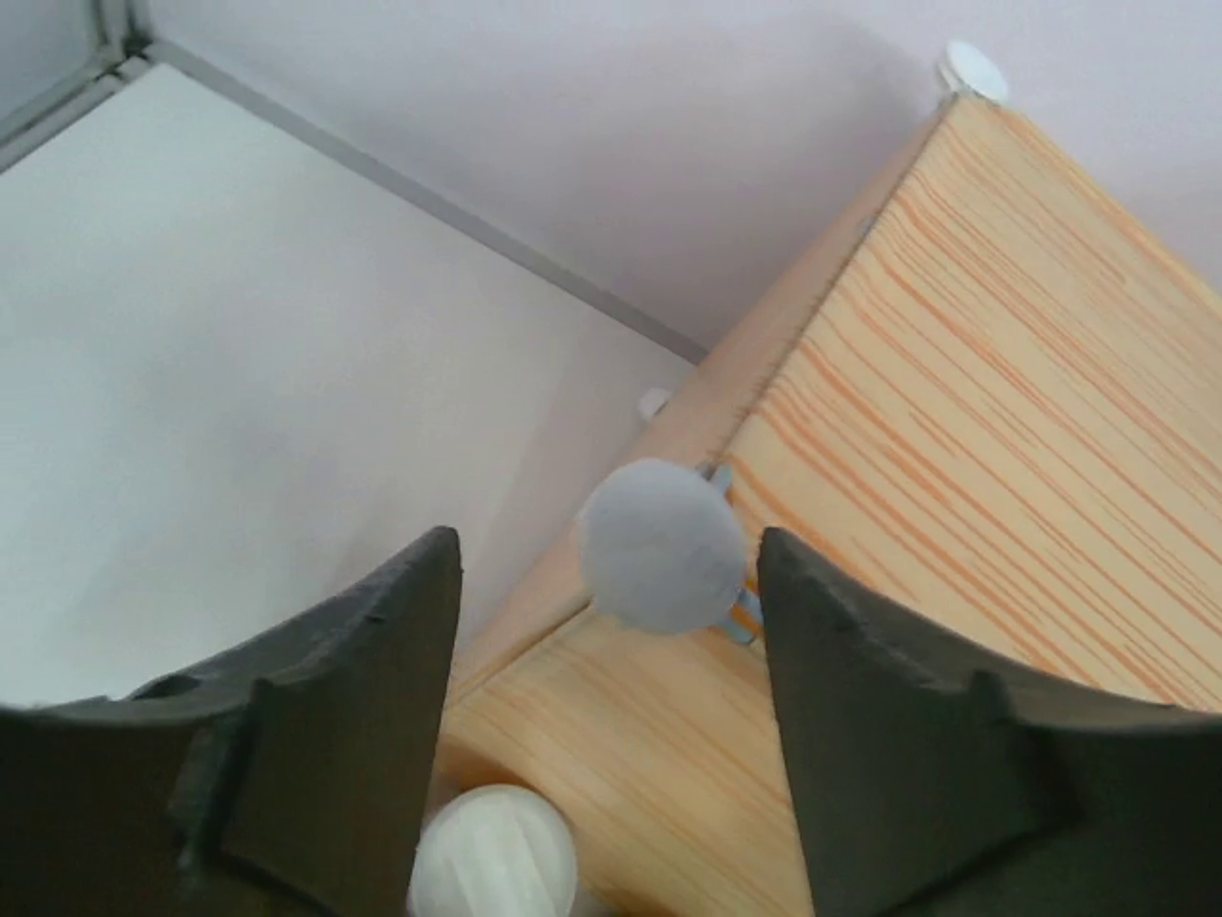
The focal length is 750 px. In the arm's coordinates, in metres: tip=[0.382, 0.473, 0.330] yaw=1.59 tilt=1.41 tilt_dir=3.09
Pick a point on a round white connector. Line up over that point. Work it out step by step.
Round white connector: pixel (965, 71)
Going straight down, the gripper lands at: (607, 542)
Gap right in the image ≈ 0.173 m
Gap up in the image ≈ 0.253 m
Image right, in the arm's axes = (cos(yaw), sin(yaw)) = (cos(1.59), sin(1.59)) = (-0.019, 1.000)
Image up, in the arm's axes = (-sin(yaw), cos(yaw)) = (-1.000, -0.019)
Move = gap right × image right + gap up × image up = 0.173 × (-0.019, 1.000) + 0.253 × (-1.000, -0.019) = (-0.256, 0.168) m
Target = tip + move = (0.382, 0.473) + (-0.256, 0.168) = (0.126, 0.641) m
Length of the move = √((-0.256)² + 0.168²) = 0.306 m
Lined up to begin with (within 0.02 m)? 0.306 ≥ 0.02, so no
